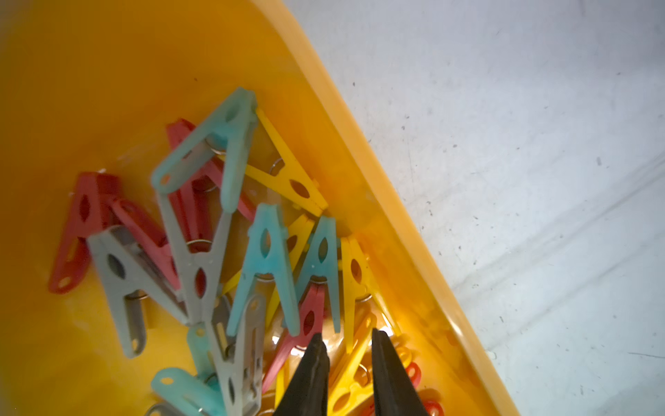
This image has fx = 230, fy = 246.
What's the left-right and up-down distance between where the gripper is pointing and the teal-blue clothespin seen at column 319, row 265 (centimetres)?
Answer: Left 1.1 centimetres, up 1.0 centimetres.
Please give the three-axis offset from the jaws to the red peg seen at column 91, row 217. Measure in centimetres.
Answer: Left 11.4 centimetres, up 3.7 centimetres, forward 3.1 centimetres.
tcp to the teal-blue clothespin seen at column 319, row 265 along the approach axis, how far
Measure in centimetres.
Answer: 3.2 centimetres.
